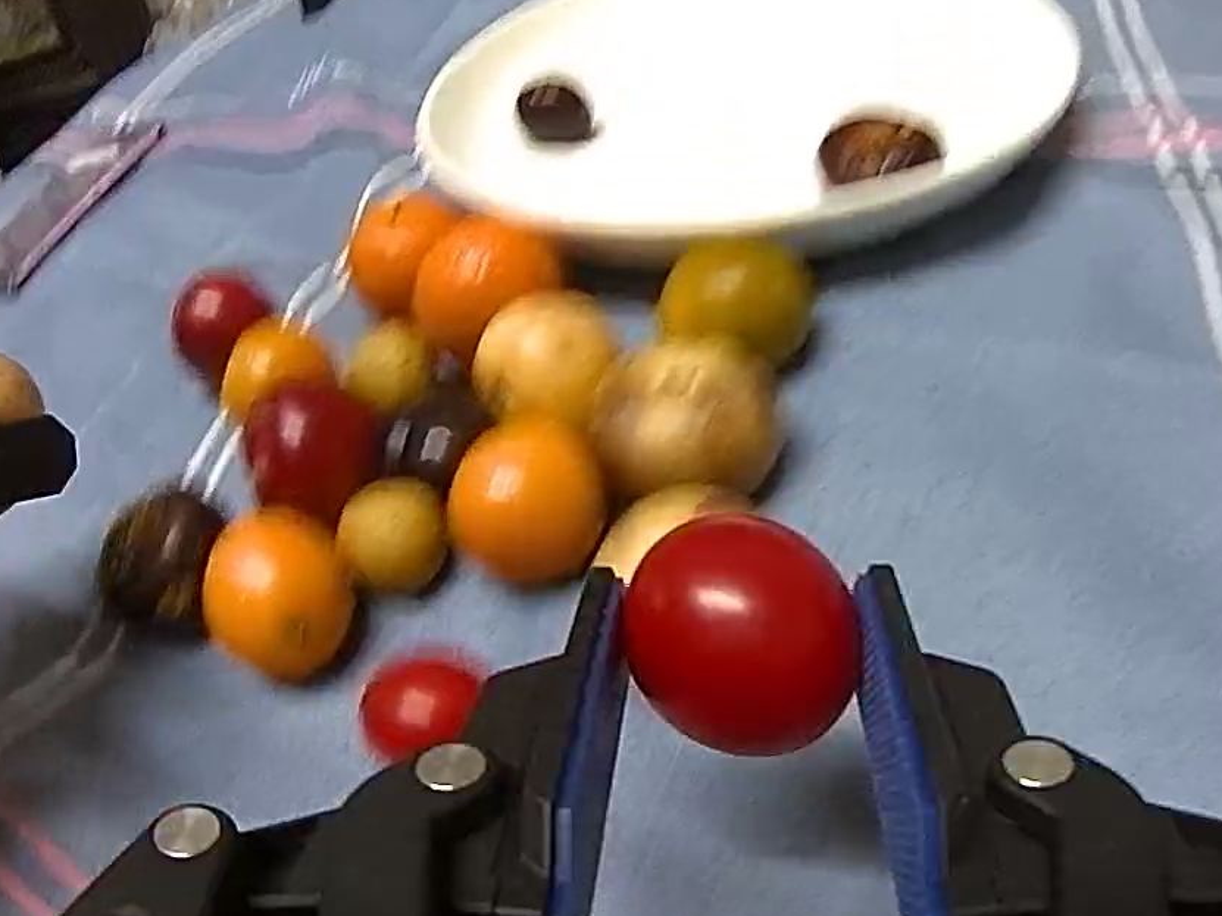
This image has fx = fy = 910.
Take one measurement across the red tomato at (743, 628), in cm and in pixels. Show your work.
Real span ≈ 3.1 cm
Edges: (743, 515), (743, 755)
Span in pixels = 755 − 515 = 240 px
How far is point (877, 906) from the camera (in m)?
0.138
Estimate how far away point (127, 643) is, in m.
0.197
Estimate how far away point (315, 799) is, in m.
0.162
